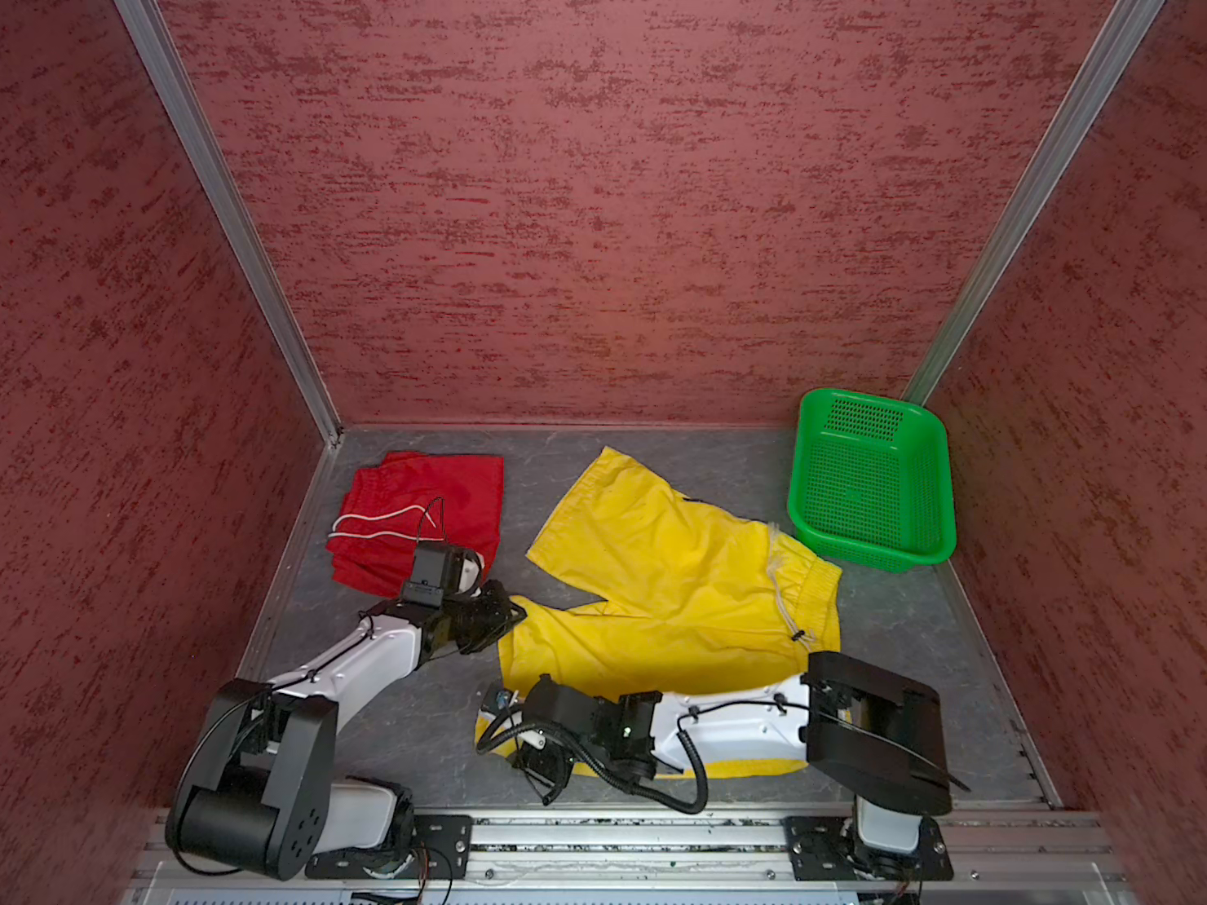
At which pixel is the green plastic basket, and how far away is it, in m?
(872, 485), 1.137 m
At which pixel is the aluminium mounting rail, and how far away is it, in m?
(565, 854), 0.759 m
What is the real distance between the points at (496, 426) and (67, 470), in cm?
73.3
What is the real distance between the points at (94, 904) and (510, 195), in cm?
104.2
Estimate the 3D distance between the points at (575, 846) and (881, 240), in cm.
101.2
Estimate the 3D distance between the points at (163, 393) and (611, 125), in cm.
70.5
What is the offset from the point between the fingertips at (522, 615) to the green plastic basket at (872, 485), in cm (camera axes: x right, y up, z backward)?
64.7, 19.8, -23.4
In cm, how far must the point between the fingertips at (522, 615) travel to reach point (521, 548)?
15.7
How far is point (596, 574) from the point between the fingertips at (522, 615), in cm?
16.5
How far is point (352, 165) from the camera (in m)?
0.867
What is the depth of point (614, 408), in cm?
123.8
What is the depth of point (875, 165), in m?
0.867
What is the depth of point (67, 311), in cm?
63.6
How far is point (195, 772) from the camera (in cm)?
43.4
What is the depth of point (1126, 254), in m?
0.747
